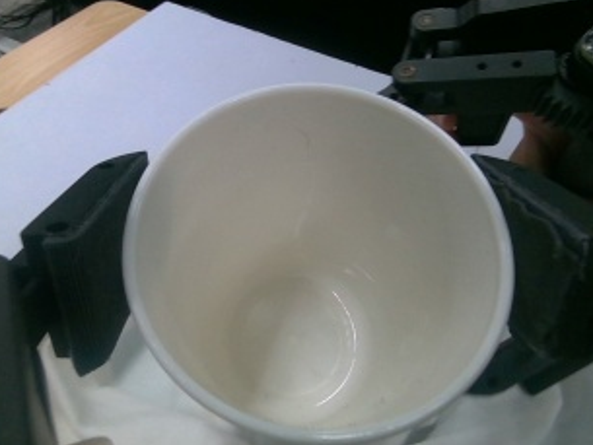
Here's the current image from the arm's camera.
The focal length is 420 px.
How far is the cup at <313, 269> from me, looking through this camera? A rough figure will do.
13 centimeters
Taking depth into account, what's the distance between the spot at <199, 294> and the spot at <117, 372>? A rough figure will do.
15 centimeters
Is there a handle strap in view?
No
